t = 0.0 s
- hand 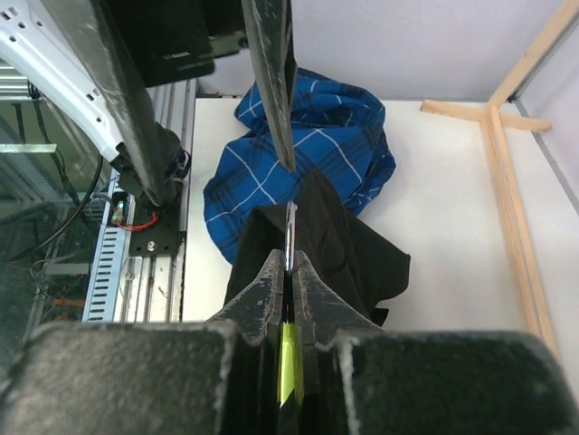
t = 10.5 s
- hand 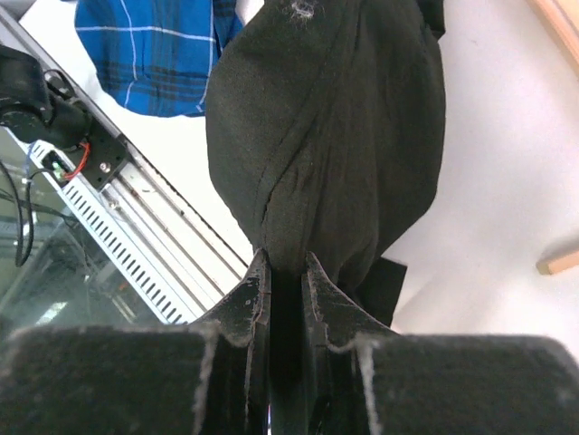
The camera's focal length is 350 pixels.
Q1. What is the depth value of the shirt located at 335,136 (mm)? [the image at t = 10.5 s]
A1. Depth: 140 millimeters.

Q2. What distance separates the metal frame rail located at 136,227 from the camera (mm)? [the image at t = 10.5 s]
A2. Around 478 millimeters.

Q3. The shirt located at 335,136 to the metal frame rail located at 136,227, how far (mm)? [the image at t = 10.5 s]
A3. My estimate is 411 millimeters.

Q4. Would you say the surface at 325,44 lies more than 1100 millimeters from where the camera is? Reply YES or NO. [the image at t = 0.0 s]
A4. NO

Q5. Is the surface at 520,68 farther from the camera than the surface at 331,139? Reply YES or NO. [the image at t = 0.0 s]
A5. YES

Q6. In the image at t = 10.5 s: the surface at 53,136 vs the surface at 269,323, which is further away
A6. It would be the surface at 53,136.

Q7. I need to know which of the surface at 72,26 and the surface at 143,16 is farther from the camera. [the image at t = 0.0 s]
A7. The surface at 143,16, it's more distant.

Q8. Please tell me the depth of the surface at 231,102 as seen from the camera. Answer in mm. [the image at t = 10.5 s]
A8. Looks like 118 millimeters.

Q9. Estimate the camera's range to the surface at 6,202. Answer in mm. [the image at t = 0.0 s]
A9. It's 1056 millimeters away.

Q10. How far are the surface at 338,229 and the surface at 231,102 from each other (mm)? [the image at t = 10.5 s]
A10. They're about 71 millimeters apart.

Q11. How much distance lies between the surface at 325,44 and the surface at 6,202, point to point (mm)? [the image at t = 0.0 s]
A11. roughly 1040 millimeters

